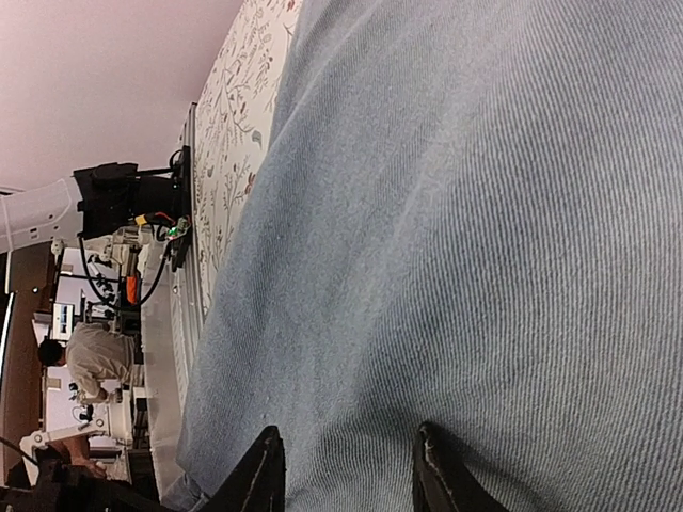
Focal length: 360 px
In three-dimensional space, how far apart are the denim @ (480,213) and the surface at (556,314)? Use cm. 2.8 centimetres
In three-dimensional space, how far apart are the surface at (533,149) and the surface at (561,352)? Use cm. 4.3 centimetres
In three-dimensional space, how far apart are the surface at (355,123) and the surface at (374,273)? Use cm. 5.7 centimetres
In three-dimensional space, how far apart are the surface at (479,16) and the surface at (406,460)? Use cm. 13.5 centimetres
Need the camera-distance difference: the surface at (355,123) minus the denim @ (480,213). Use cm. 5.0 centimetres
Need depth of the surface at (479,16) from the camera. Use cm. 8.7 centimetres
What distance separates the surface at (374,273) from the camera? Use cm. 10.9 centimetres
